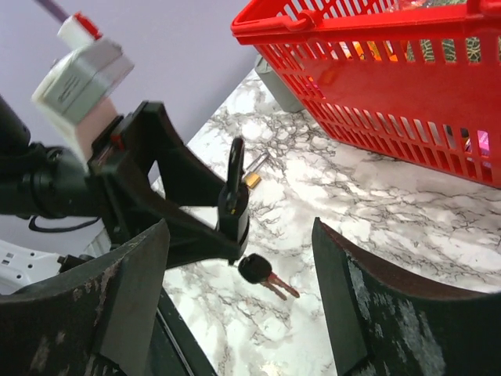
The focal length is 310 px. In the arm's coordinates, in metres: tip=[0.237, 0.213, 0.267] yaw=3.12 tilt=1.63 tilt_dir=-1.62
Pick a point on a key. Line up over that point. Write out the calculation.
Key: at (254, 268)
Spot straight below the gripper: (379, 357)
Gap right in the image ≈ -0.071 m
Gap up in the image ≈ 0.064 m
Image right, in the arm's axes = (cos(yaw), sin(yaw)) = (cos(3.12), sin(3.12)) = (-1.000, 0.022)
Image up, in the arm's axes = (-sin(yaw), cos(yaw)) = (-0.022, -1.000)
Move = gap right × image right + gap up × image up = -0.071 × (-1.000, 0.022) + 0.064 × (-0.022, -1.000) = (0.070, -0.066) m
Target = tip + move = (0.237, 0.213) + (0.070, -0.066) = (0.307, 0.147) m
Length of the move = √(0.070² + (-0.066)²) = 0.096 m
Already lined up (within 0.02 m)? 0.096 ≥ 0.02, so no
